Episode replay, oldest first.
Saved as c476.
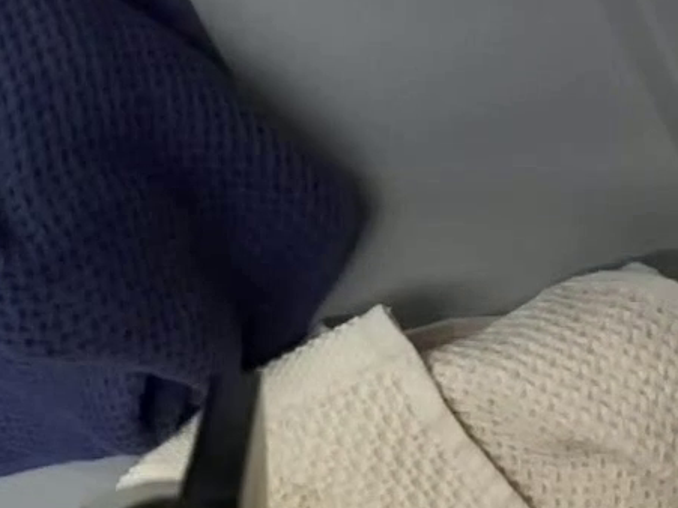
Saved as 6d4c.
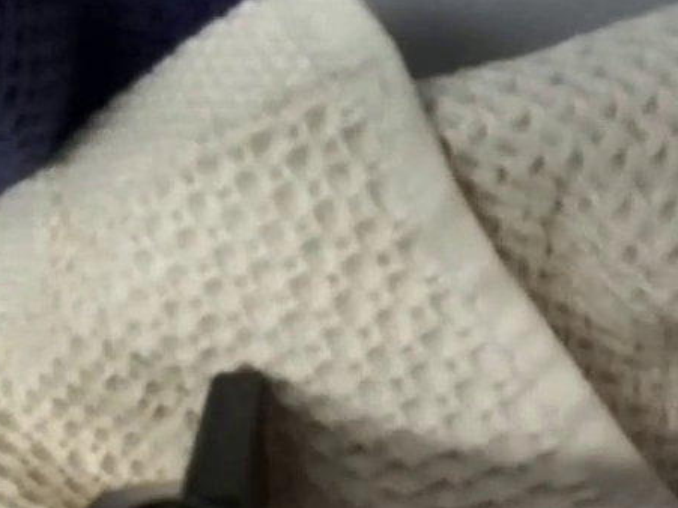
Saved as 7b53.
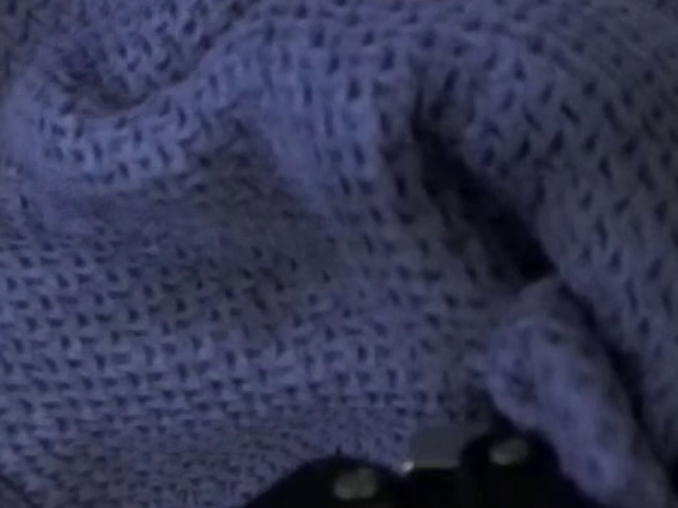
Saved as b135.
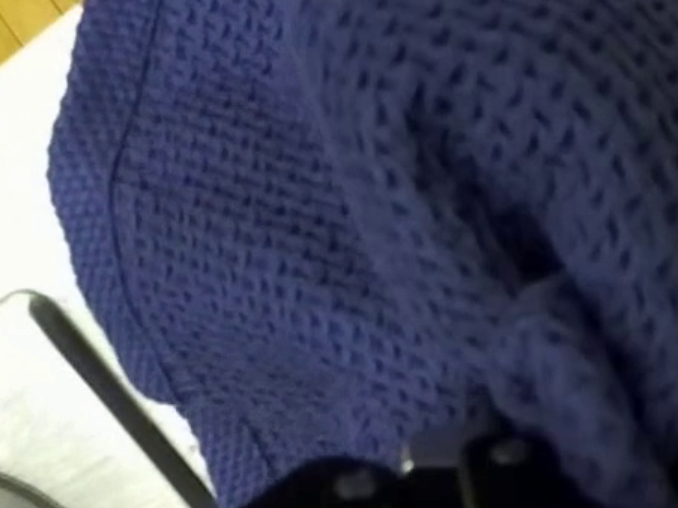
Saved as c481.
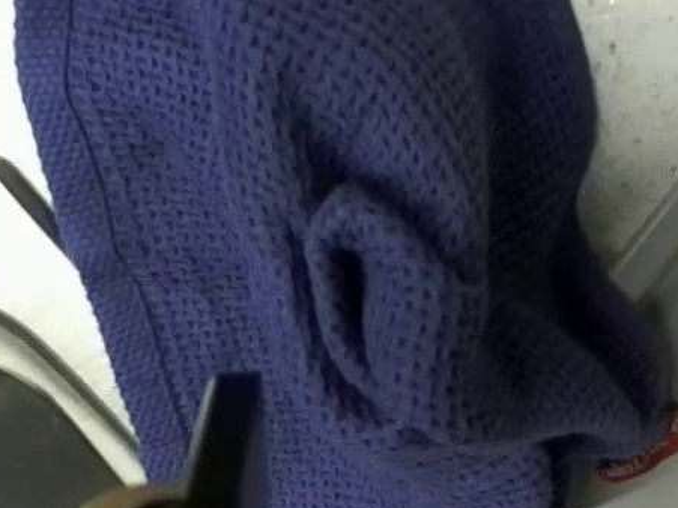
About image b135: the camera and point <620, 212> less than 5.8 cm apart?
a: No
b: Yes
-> a
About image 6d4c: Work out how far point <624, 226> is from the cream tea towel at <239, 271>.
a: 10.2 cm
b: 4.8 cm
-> b
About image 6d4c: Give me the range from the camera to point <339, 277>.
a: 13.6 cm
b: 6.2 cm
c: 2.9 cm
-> a
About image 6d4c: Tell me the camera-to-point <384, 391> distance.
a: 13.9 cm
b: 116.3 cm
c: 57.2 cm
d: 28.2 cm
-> a
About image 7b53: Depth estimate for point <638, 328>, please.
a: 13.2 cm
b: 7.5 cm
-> a
